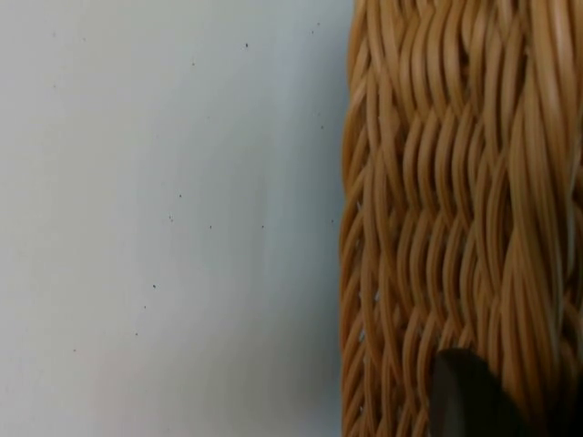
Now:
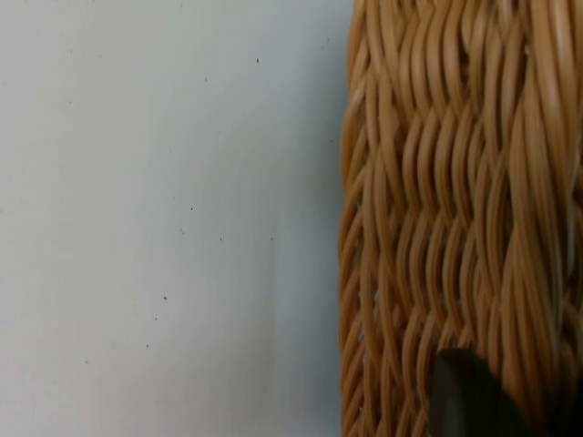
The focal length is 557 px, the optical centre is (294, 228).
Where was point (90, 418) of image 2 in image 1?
[83, 411]
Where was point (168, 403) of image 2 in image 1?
[161, 396]
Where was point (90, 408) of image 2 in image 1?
[82, 401]
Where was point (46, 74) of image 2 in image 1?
[33, 61]
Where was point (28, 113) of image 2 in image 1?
[16, 101]
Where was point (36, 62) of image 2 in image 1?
[24, 49]
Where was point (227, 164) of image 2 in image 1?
[220, 154]
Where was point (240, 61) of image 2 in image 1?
[233, 49]
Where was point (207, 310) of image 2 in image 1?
[200, 302]
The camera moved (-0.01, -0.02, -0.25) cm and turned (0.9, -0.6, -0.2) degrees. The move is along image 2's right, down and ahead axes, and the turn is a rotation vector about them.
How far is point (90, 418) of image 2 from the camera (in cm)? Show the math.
Same point in image 1: (83, 411)
Lens distortion: small
Corrected for the turn = (83, 411) rotated by (-0.9, 0.6, 0.2) degrees = (88, 419)
Shift in x = 88 − 90 = -2 px, too small to triangulate
Depth ≈ 19.4 cm
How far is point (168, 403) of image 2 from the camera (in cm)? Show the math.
Same point in image 1: (161, 396)
Lens distortion: small
Corrected for the turn = (161, 396) rotated by (-0.9, 0.6, 0.2) degrees = (166, 405)
Shift in x = 166 − 168 = -2 px, too small to triangulate
Depth ≈ 21.8 cm
